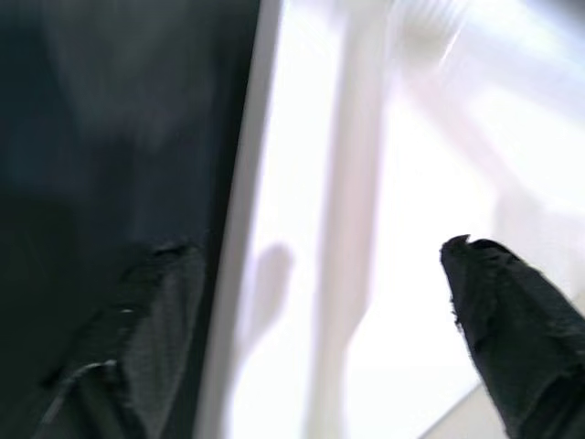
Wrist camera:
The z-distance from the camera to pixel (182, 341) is 8.5 centimetres.
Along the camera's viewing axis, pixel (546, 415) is 6.5 centimetres out.
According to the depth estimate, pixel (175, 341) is 8.0 centimetres from the camera.
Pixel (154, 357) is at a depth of 7.0 centimetres.
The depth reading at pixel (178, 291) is 8.3 centimetres.
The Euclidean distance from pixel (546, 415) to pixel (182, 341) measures 7.2 centimetres.
